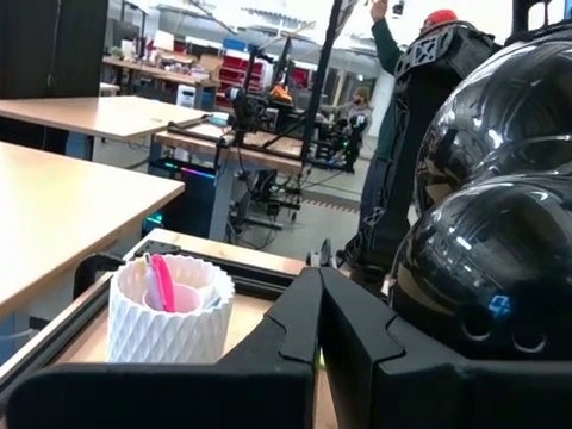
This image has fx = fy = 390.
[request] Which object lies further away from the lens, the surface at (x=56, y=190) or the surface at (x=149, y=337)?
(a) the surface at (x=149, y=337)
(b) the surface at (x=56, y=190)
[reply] b
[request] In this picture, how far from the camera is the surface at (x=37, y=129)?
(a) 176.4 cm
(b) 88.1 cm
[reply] a
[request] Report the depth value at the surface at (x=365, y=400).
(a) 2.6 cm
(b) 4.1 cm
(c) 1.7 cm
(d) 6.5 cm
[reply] d
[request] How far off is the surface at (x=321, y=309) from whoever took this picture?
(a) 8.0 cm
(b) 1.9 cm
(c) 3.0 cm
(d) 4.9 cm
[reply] a
